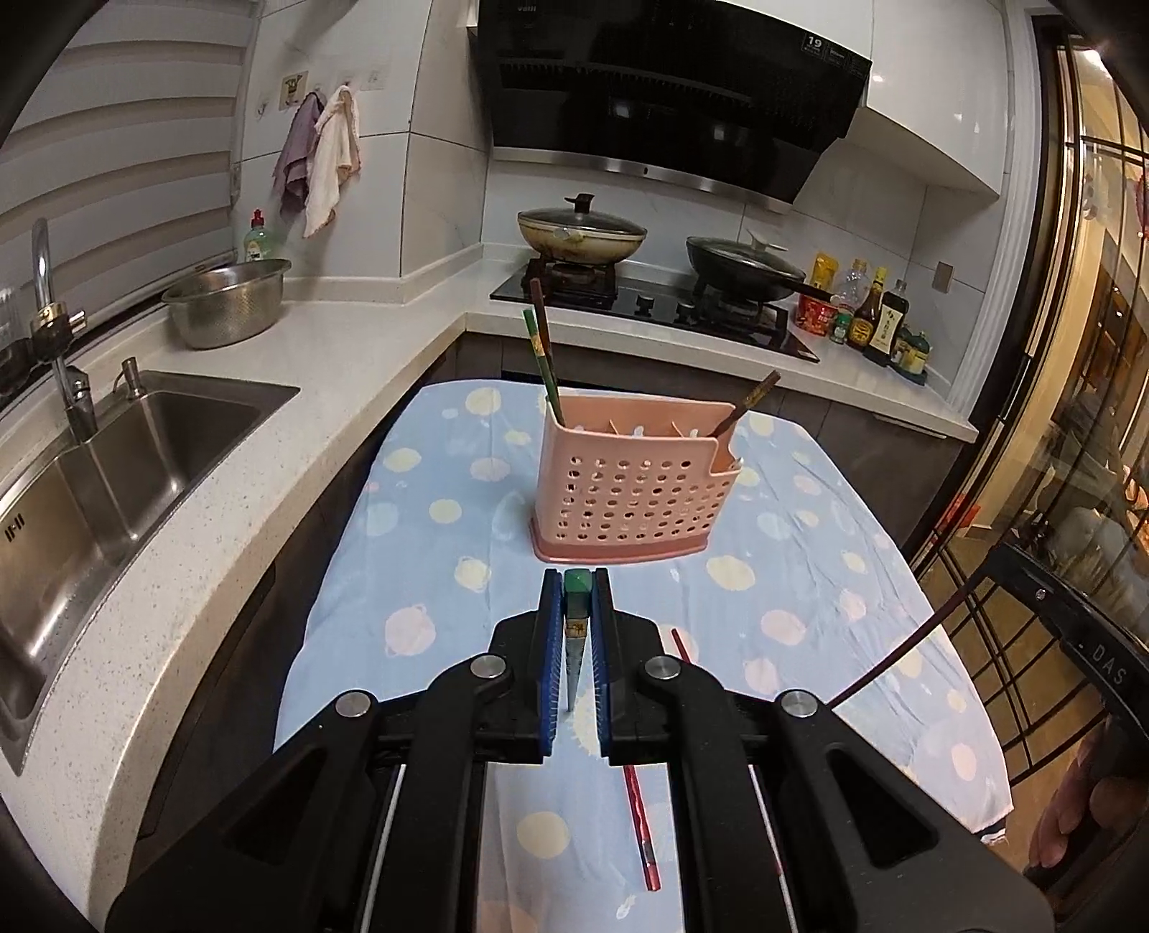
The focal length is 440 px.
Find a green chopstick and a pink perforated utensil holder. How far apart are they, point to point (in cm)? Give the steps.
Green chopstick: pixel (528, 312), depth ≈ 32.8 cm
Pink perforated utensil holder: pixel (628, 490), depth ≈ 37.3 cm
Difference across the image ≈ 16.2 cm
Depth difference = 37.3 − 32.8 = 4.5 cm
Total distance = √(difference across the image² + depth difference²) = √(16.2² + 4.5²) = 16.8 cm
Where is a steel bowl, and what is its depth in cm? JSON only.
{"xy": [221, 306], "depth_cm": 53.5}
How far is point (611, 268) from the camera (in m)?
1.004
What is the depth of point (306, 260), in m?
0.749
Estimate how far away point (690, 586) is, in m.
0.410
